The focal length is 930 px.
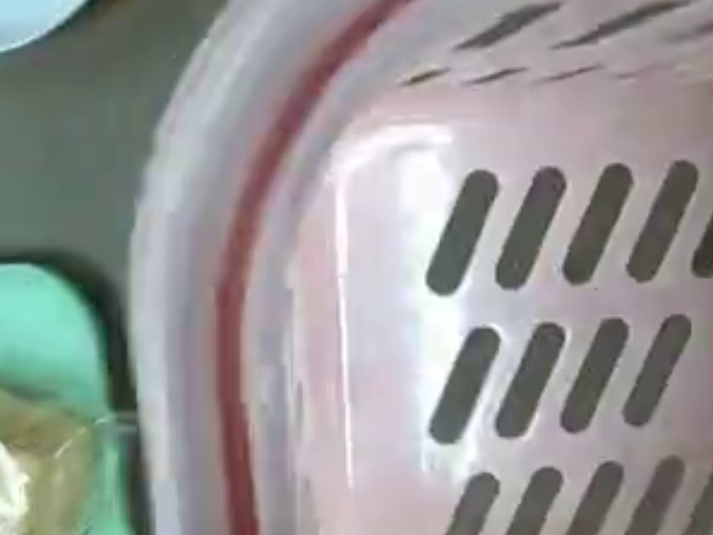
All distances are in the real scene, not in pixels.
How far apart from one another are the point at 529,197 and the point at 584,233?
0.061 ft

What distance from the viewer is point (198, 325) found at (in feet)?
0.300

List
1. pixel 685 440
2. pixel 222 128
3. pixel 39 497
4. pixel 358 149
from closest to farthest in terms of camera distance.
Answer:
pixel 222 128, pixel 358 149, pixel 685 440, pixel 39 497

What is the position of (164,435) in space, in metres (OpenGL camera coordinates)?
(-0.019, -0.017, -0.094)

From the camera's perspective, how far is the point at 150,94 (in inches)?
15.34

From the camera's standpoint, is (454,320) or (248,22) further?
(454,320)

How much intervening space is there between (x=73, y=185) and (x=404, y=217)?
0.208 metres

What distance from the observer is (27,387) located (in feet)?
1.420

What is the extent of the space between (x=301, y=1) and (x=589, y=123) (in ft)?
0.556

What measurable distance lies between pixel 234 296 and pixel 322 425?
170 mm

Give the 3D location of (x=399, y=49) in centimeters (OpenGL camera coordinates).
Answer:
(0.4, 2.1, -9.0)

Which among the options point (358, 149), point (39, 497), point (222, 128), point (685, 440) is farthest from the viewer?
point (39, 497)

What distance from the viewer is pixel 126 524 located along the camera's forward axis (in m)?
0.430

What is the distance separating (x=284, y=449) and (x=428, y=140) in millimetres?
158

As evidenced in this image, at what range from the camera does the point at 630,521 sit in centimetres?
27.3

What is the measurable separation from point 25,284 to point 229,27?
1.181 ft

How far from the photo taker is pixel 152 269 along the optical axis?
92 mm

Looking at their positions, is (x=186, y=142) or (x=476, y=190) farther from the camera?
(x=476, y=190)

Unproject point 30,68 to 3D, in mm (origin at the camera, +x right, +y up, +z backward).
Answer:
(-139, 85, -404)

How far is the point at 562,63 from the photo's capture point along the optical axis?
22.8 centimetres

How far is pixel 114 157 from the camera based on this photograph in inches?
15.76

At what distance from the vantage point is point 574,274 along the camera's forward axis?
0.258m

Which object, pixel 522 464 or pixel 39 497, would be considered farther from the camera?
pixel 39 497
